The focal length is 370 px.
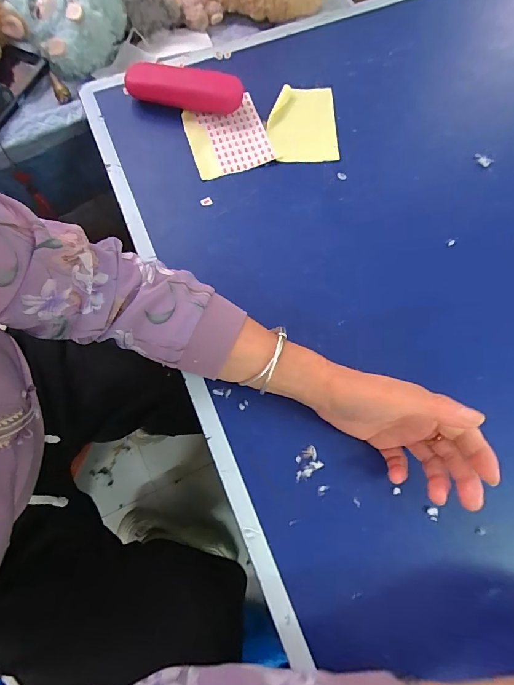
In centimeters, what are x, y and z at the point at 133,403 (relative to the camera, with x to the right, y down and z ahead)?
(-16.9, 8.2, 48.8)

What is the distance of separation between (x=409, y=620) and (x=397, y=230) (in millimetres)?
391

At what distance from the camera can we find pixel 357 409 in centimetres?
32.2

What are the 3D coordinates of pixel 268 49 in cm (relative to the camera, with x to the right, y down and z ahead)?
(1.4, -41.0, 51.0)

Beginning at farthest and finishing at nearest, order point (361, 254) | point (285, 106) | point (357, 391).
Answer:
point (285, 106)
point (361, 254)
point (357, 391)

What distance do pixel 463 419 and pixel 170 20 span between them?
2.075 feet

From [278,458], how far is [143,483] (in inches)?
23.26

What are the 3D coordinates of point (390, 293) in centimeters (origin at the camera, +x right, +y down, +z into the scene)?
(14.7, -5.6, 42.6)

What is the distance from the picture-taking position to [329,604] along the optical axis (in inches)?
13.14

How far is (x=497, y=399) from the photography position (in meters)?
0.404

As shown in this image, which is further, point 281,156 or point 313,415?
point 281,156

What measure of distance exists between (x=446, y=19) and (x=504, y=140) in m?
0.222

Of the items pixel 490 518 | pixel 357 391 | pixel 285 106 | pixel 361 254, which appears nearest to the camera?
pixel 357 391

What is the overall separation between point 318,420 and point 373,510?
0.095 metres

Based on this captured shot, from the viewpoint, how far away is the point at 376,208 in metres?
0.451

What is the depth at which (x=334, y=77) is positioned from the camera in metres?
0.515

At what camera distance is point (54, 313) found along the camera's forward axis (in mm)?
289

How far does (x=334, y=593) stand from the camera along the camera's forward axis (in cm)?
33.7

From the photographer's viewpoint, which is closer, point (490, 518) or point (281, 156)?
point (490, 518)

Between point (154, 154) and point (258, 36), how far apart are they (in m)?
0.256

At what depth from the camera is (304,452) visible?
368 millimetres

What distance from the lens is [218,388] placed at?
0.380 m

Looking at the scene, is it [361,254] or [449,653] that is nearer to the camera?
[449,653]
